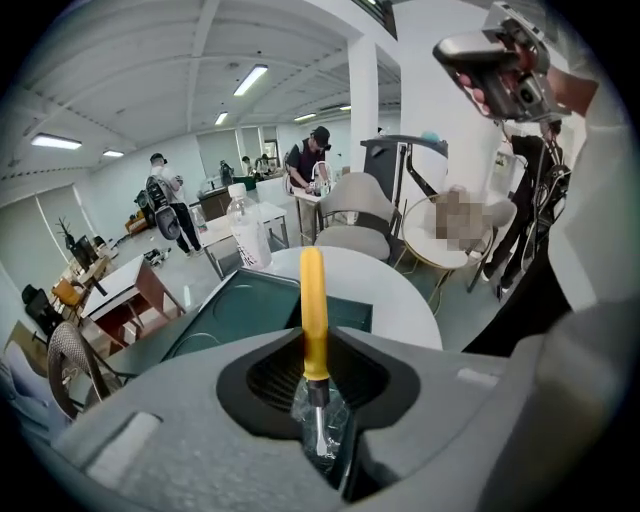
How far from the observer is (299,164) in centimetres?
159.5

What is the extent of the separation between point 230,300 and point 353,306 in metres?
0.208

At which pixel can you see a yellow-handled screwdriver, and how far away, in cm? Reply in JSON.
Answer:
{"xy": [314, 309], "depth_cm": 10.9}

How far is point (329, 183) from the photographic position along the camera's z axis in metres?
1.516

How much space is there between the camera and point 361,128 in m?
1.409

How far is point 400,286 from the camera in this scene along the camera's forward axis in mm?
329

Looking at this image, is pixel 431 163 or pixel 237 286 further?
pixel 431 163

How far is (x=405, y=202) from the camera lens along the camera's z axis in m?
1.068

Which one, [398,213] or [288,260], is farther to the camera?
[398,213]

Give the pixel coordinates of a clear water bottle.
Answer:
[247, 229]

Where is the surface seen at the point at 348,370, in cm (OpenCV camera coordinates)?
(1.9, 7.0, 7.5)

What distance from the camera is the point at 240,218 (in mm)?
248

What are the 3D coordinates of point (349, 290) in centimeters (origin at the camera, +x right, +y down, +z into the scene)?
(7.5, 8.6, 33.6)

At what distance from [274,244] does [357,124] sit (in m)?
1.678

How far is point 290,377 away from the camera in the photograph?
82 mm

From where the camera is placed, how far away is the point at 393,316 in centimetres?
27.1

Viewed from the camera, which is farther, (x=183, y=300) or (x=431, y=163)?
(x=183, y=300)

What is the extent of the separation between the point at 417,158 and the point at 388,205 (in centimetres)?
49.0

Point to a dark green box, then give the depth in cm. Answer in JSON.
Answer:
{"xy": [234, 312], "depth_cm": 21.1}

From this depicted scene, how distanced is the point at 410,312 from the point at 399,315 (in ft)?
0.087
